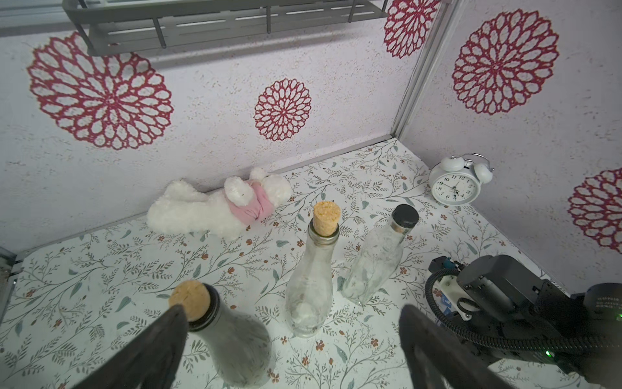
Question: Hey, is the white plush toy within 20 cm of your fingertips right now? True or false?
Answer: False.

